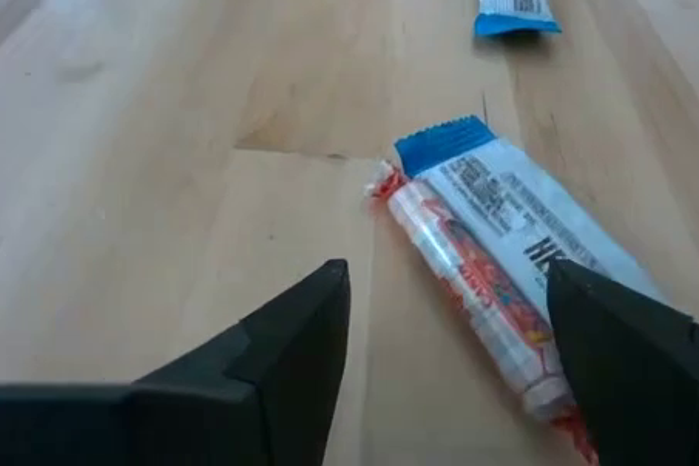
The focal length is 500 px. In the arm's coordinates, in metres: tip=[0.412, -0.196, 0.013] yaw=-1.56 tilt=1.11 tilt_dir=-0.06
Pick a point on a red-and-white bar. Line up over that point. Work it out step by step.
Red-and-white bar: pixel (471, 281)
Where the gripper would land: (445, 298)
Gap right in the image ≈ 0.006 m
Gap up in the image ≈ 0.003 m
Image right, in the arm's axes = (cos(yaw), sin(yaw)) = (cos(-1.56), sin(-1.56)) = (0.011, -1.000)
Image up, in the arm's axes = (-sin(yaw), cos(yaw)) = (1.000, 0.011)
Move = gap right × image right + gap up × image up = 0.006 × (0.011, -1.000) + 0.003 × (1.000, 0.011) = (0.003, -0.006) m
Target = tip + move = (0.412, -0.196) + (0.003, -0.006) = (0.415, -0.202) m
Distance to move = √(0.003² + (-0.006)²) = 0.007 m
Lined up to begin with (within 0.02 m)? 0.007 < 0.02, so yes
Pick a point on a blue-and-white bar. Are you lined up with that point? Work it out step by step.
Blue-and-white bar: pixel (526, 219)
Where the gripper would land: (445, 298)
Gap right in the image ≈ 0.021 m
Gap up in the image ≈ 0.022 m
Image right, in the arm's axes = (cos(yaw), sin(yaw)) = (cos(-1.56), sin(-1.56)) = (0.011, -1.000)
Image up, in the arm's axes = (-sin(yaw), cos(yaw)) = (1.000, 0.011)
Move = gap right × image right + gap up × image up = 0.021 × (0.011, -1.000) + 0.022 × (1.000, 0.011) = (0.022, -0.021) m
Target = tip + move = (0.412, -0.196) + (0.022, -0.021) = (0.434, -0.217) m
Distance to move = √(0.022² + (-0.021)²) = 0.030 m
Lined up (within 0.02 m)? 0.030 ≥ 0.02, so no
